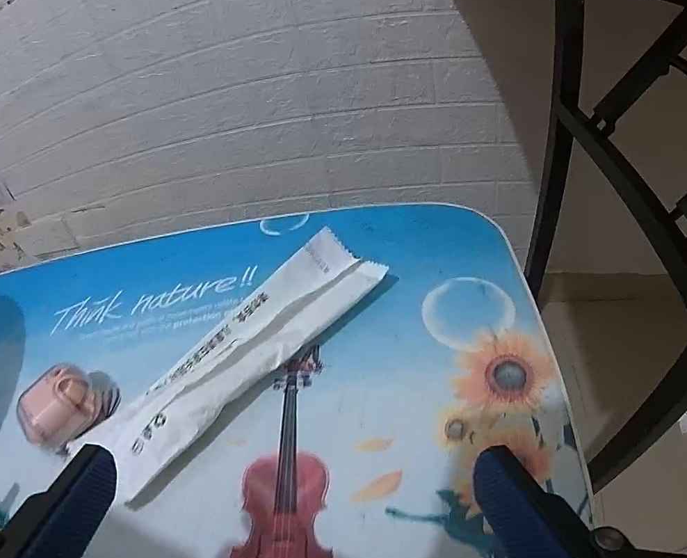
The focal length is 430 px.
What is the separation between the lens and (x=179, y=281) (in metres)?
0.262

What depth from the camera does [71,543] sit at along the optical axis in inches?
2.57

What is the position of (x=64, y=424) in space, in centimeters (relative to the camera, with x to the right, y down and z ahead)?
(-13.5, 6.9, 16.5)

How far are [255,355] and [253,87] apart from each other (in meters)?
0.546

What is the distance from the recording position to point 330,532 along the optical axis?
0.139m

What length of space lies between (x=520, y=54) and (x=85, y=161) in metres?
0.790

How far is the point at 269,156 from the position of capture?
0.702 m

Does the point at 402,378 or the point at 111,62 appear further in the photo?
the point at 111,62

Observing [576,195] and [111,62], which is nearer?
[111,62]

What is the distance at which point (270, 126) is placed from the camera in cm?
65.9

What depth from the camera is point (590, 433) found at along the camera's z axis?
67.6 centimetres

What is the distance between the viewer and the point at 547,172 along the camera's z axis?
0.570m

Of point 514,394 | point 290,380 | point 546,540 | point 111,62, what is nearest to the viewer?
point 546,540

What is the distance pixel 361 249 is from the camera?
0.259 metres

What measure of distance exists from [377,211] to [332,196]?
484mm

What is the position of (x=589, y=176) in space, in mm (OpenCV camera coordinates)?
(453, -196, 672)

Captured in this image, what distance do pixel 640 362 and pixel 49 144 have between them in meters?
1.299
